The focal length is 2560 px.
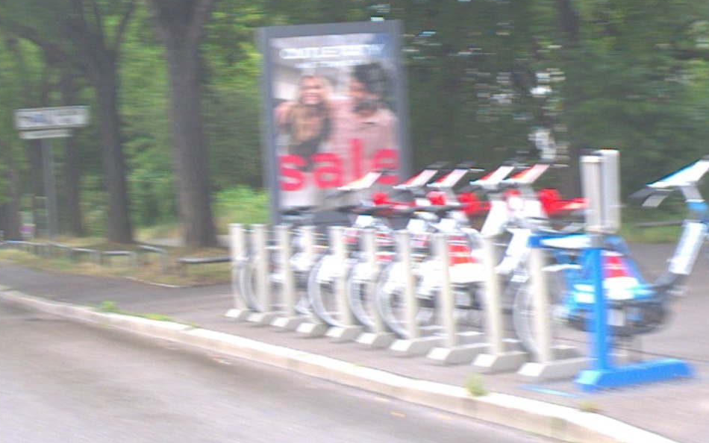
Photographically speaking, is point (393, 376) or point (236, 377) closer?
point (393, 376)

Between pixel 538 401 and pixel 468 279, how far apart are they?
7.74ft

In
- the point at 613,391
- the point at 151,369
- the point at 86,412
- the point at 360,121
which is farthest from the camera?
the point at 360,121

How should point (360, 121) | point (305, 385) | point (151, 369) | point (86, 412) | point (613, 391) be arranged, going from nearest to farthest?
point (613, 391), point (86, 412), point (305, 385), point (151, 369), point (360, 121)

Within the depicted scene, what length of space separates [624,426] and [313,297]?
747 centimetres

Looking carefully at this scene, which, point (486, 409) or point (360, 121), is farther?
point (360, 121)

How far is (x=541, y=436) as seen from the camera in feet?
42.1

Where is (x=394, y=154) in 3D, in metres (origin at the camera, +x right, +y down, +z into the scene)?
(0.39, -0.65, 25.12)

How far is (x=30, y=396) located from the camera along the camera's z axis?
1647cm

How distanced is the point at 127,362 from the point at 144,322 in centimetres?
383

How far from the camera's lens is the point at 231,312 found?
22.6m

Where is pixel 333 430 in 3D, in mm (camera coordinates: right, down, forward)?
(-111, 1124, 13840)

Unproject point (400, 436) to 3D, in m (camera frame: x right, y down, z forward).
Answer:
(0.24, 1.10, 13.17)

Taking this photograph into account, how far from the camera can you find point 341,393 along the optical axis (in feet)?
51.2

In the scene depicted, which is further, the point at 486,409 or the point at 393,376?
the point at 393,376

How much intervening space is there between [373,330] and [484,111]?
87.9ft

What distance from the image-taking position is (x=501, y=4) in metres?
40.3

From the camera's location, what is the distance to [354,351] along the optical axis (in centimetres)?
1733

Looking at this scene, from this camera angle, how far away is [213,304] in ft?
79.4

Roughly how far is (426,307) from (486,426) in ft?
9.43

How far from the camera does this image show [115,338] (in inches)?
879

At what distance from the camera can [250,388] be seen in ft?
53.6

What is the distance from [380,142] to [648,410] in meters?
12.8
